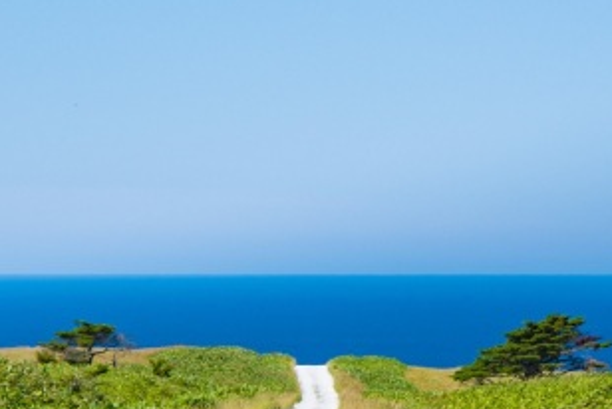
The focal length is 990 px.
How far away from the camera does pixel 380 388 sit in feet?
244

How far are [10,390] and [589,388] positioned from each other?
1663 centimetres

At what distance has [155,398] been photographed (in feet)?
151

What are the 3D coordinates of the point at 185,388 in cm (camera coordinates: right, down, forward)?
(-668, 1024, 5482)

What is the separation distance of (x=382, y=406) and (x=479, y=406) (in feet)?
32.3

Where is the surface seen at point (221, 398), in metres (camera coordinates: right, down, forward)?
(-3.88, 8.93, 45.34)

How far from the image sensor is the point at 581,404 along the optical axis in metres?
23.2

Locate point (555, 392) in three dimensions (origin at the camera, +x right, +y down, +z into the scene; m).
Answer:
(7.61, 5.74, 29.96)

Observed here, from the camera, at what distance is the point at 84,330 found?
2881 inches

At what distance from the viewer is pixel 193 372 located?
257 feet

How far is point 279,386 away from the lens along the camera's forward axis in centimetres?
7122

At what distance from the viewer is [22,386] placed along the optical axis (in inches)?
1134

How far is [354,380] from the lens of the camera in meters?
78.9

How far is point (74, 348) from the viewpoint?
2991 inches

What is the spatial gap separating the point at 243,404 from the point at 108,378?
35.5 ft
